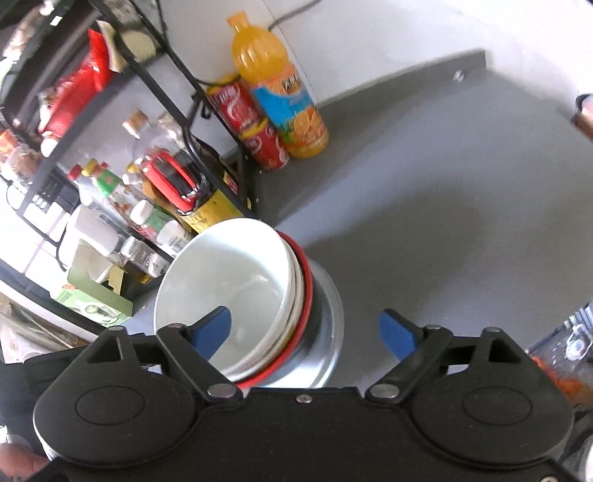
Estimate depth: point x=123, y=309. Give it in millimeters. About 452 mm.
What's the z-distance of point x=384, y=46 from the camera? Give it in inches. About 15.9 in.
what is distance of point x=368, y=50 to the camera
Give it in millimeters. About 409 mm.
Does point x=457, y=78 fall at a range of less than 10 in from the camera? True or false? False.
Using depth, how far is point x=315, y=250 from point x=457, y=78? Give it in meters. About 0.474 m.
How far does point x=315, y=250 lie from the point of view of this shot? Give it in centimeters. About 36.6 cm.
